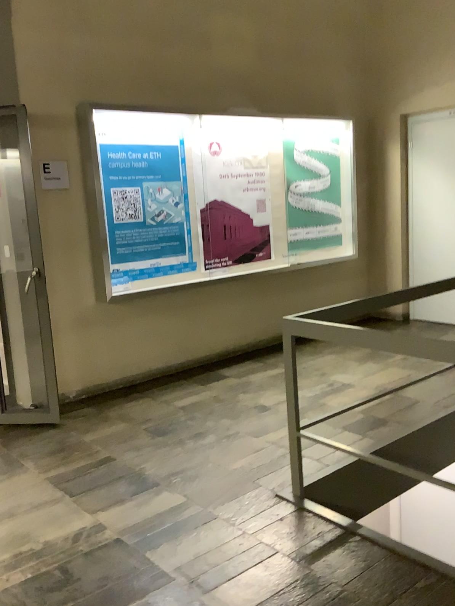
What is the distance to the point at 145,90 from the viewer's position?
484 cm

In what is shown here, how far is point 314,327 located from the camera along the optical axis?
274 centimetres

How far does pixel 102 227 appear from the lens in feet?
15.1

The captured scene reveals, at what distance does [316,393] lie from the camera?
4379mm

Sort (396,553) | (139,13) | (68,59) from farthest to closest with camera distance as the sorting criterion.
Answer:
(139,13) → (68,59) → (396,553)

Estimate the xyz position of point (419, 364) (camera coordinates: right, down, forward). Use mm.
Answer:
(1463, 471, 4661)

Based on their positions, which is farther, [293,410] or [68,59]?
[68,59]

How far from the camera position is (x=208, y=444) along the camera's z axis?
3.67 metres

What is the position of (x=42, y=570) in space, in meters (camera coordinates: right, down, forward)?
(-0.75, 1.09, 2.48)

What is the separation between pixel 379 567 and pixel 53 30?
13.1ft

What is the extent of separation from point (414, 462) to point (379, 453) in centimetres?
23

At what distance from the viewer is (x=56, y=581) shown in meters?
2.41

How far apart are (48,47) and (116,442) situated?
9.23 ft

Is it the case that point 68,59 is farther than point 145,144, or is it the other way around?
point 145,144

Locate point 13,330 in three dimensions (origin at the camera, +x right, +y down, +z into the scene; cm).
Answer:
(-157, 20, 445)

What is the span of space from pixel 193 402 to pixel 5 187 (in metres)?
2.02

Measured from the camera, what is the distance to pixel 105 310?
4.78 m

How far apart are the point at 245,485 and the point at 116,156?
2.74m

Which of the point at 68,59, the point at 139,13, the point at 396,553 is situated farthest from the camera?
the point at 139,13

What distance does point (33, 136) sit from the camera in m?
4.34

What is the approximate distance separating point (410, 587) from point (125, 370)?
3.16m

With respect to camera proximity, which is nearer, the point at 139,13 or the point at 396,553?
the point at 396,553

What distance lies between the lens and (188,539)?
266 cm
